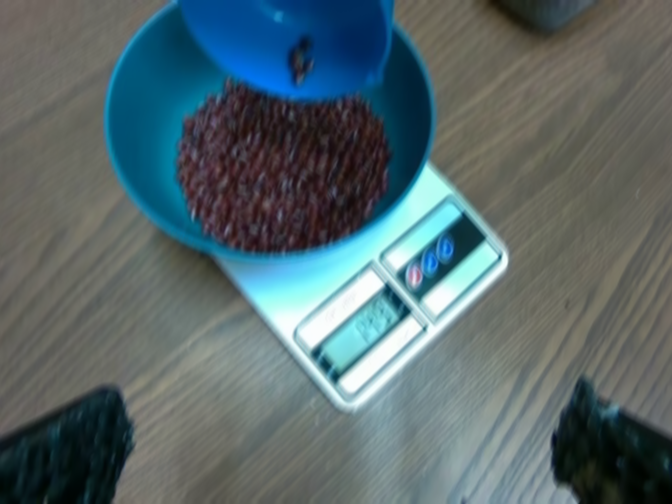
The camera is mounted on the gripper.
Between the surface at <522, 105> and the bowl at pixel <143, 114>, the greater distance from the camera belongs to the surface at <522, 105>.
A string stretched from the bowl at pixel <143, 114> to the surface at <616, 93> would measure three hundred fifty-nine millimetres.
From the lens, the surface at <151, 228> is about three hundred twenty millimetres away.
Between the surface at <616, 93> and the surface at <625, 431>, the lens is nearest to the surface at <625, 431>.
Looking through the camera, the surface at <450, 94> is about three hundred fifty-nine millimetres away.
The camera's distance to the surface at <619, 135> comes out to three hundred fifty-two millimetres.
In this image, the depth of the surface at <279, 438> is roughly two hundred eighty-one millimetres.
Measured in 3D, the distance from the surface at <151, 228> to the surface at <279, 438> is one hundred sixty-five millimetres.
